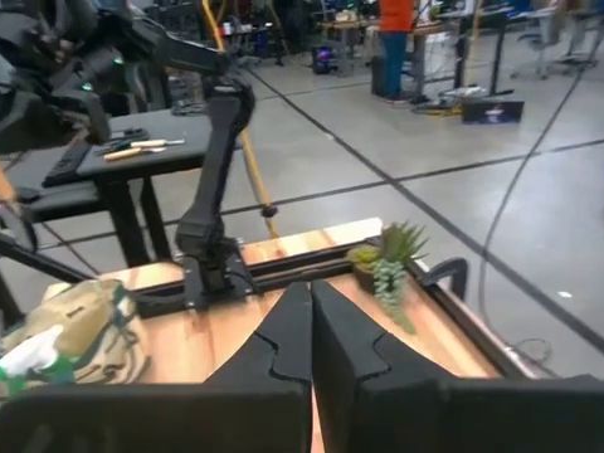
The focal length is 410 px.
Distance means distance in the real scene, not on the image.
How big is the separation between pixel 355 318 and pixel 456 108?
506.0cm

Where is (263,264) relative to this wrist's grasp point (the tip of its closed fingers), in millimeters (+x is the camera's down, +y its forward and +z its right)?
(60, 729, -82)

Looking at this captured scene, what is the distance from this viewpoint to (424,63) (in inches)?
199.89

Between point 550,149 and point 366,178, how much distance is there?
160.3 cm

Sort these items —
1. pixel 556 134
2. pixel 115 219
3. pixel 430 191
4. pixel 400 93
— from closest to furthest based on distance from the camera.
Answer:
pixel 115 219 < pixel 430 191 < pixel 556 134 < pixel 400 93

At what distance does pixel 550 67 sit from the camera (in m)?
5.845

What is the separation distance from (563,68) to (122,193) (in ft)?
21.492

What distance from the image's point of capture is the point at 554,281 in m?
2.120

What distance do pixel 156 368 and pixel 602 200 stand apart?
120.86 inches

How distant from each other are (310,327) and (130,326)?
565 millimetres

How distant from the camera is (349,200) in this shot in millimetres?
3070

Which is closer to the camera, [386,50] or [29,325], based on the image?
[29,325]

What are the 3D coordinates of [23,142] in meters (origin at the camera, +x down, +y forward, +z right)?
(-0.086, 0.394, -0.286)

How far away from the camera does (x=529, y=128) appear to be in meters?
4.070

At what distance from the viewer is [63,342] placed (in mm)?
481

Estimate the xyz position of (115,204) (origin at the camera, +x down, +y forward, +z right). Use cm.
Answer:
(-6.3, 113.2, -53.8)

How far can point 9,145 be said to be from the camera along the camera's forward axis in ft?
1.262

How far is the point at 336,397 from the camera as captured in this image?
0.078 metres

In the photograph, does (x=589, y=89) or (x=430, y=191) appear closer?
(x=430, y=191)

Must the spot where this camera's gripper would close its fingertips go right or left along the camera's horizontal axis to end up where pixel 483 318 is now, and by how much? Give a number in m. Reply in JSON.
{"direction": "right", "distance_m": 0.823}

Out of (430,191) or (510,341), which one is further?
(430,191)

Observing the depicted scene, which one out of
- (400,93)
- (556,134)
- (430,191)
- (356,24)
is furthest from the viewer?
(356,24)

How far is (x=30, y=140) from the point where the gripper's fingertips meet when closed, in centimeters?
41.8

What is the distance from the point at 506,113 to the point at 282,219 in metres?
2.782

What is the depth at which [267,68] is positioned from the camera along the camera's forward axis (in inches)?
305.43

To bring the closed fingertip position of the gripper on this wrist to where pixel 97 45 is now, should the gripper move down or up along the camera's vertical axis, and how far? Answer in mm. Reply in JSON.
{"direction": "up", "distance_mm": 231}

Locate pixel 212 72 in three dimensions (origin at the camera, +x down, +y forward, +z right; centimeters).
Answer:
(-25.3, 66.0, -14.8)
